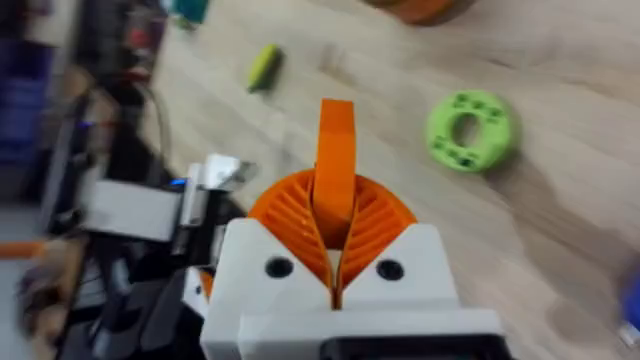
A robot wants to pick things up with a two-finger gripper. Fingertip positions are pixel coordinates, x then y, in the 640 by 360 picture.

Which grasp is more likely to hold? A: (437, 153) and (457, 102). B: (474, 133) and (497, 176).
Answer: B

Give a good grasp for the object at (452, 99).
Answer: [[446, 174], [470, 134]]

